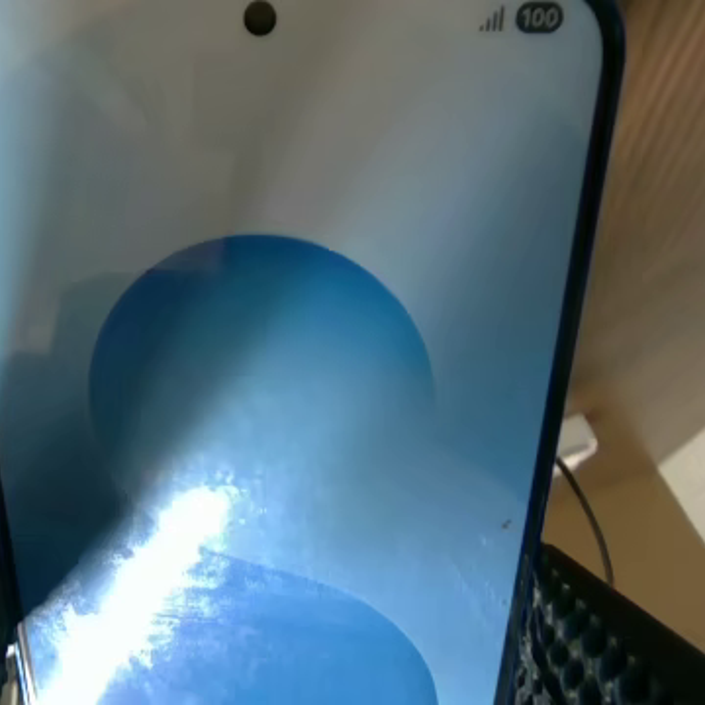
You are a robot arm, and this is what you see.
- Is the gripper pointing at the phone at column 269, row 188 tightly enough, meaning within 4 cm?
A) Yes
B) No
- B)
